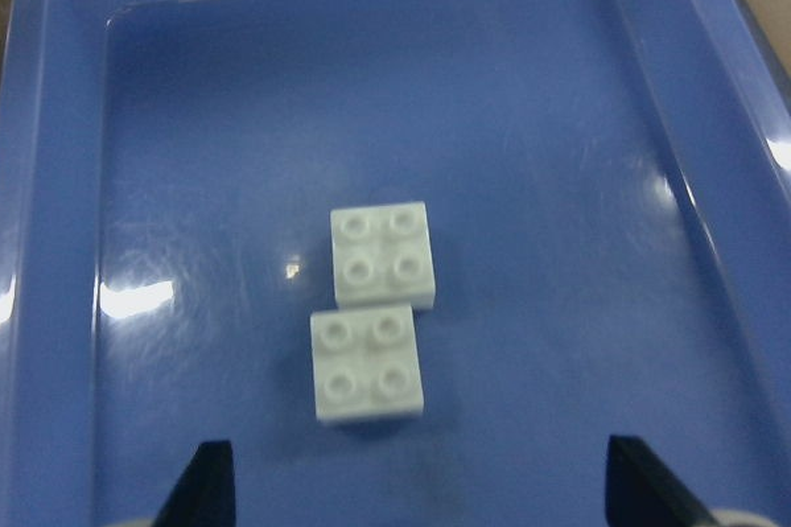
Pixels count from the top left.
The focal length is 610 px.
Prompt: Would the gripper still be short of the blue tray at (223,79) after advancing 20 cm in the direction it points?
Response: nope

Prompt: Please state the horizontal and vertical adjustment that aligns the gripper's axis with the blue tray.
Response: left by 7.3 cm and up by 10.9 cm

